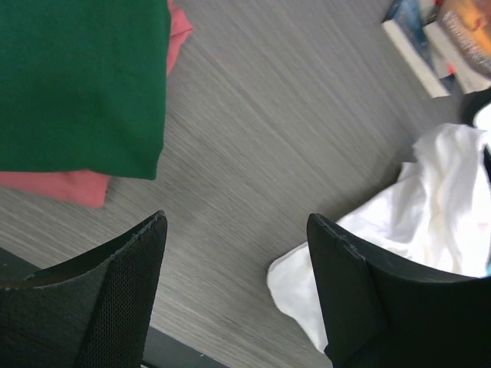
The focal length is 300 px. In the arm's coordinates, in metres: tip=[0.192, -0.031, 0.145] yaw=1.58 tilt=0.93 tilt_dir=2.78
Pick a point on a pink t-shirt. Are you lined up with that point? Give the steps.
Pink t-shirt: pixel (69, 184)
Spot straight below the gripper: (172, 201)
Gap right in the image: about -0.080 m
Gap up in the image: about 0.018 m
Image right, in the arm's axes = (cos(yaw), sin(yaw)) = (cos(1.58), sin(1.58)) = (-0.009, 1.000)
Image up, in the arm's axes = (-sin(yaw), cos(yaw)) = (-1.000, -0.009)
Move = gap right * image right + gap up * image up = -0.080 * (-0.009, 1.000) + 0.018 * (-1.000, -0.009) = (-0.017, -0.080) m
Goal = tip + move = (0.192, -0.031) + (-0.017, -0.080) = (0.175, -0.111) m
Length of the move = sqrt((-0.017)^2 + (-0.080)^2) = 0.082 m
Lined up (within 0.02 m)? 0.082 >= 0.02, so no
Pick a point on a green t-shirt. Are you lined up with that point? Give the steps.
Green t-shirt: pixel (77, 77)
Spot straight below the gripper: (172, 201)
Gap right in the image: about -0.072 m
Gap up in the image: about 0.078 m
Image right, in the arm's axes = (cos(yaw), sin(yaw)) = (cos(1.58), sin(1.58)) = (-0.009, 1.000)
Image up, in the arm's axes = (-sin(yaw), cos(yaw)) = (-1.000, -0.009)
Move = gap right * image right + gap up * image up = -0.072 * (-0.009, 1.000) + 0.078 * (-1.000, -0.009) = (-0.077, -0.073) m
Goal = tip + move = (0.192, -0.031) + (-0.077, -0.073) = (0.115, -0.104) m
Length of the move = sqrt((-0.077)^2 + (-0.073)^2) = 0.106 m
Lined up (within 0.02 m)? 0.106 >= 0.02, so no
